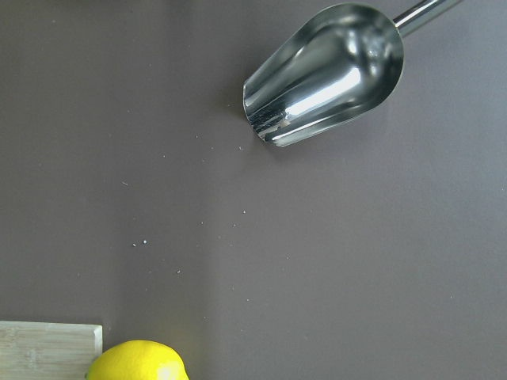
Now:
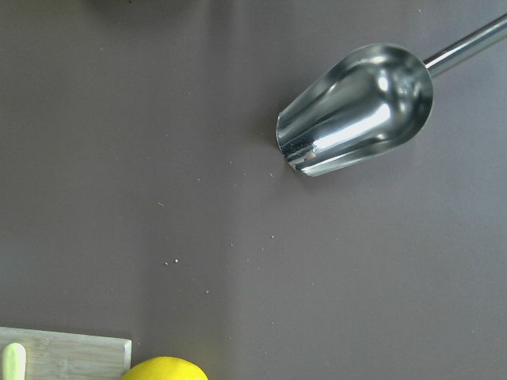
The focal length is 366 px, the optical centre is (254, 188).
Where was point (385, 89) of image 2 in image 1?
[354, 51]
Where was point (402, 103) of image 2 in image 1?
[372, 65]
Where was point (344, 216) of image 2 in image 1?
[317, 187]
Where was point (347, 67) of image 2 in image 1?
[314, 29]
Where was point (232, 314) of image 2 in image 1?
[206, 294]
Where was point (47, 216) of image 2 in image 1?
[5, 201]
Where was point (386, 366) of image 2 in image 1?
[364, 338]
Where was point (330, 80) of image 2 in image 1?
[297, 43]
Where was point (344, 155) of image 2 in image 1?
[315, 123]
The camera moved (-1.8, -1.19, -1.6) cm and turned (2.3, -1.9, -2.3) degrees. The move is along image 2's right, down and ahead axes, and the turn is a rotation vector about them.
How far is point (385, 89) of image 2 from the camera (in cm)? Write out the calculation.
Match in image 1: (354, 51)
Lens distortion: small
Without the rotation = (354, 51) rotated by (-2.3, 1.9, 2.3) degrees = (371, 71)
Disparity in y = 71 − 89 = -18 px
Pixels from centre = 71 − 188 = -117 px
Depth = (focal length × move down − pixels from centre × move ahead) / disparity = (366 × (-1.19) − (-117) × (-1.6)) / (-18) = (-435.54 − 187.2) / (-18) = -622.74 / (-18) = 34.6 cm
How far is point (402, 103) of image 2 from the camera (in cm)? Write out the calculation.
Match in image 1: (372, 65)
Lens distortion: small
Without the rotation = (372, 65) rotated by (-2.3, 1.9, 2.3) degrees = (389, 85)
Disparity in y = 85 − 103 = -18 px
Pixels from centre = 85 − 188 = -103 px
Depth = (focal length × move down − pixels from centre × move ahead) / disparity = (366 × (-1.19) − (-103) × (-1.6)) / (-18) = (-435.54 − 164.8) / (-18) = -600.34 / (-18) = 33.4 cm
